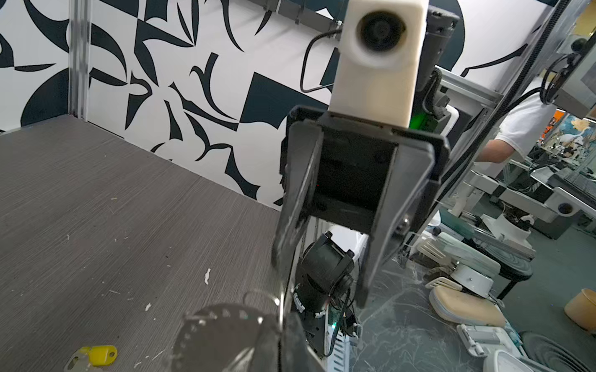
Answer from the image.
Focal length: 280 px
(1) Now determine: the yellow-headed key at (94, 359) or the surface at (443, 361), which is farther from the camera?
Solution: the surface at (443, 361)
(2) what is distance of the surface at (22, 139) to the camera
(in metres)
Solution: 0.600 metres
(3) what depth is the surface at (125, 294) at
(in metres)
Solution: 0.432 metres
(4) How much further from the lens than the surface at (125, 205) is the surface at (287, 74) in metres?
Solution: 0.116 metres
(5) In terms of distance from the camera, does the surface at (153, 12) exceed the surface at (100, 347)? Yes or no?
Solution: yes
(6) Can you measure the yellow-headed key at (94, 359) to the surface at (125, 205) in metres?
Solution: 0.296 metres
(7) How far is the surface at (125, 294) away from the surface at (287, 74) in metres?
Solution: 0.549 metres
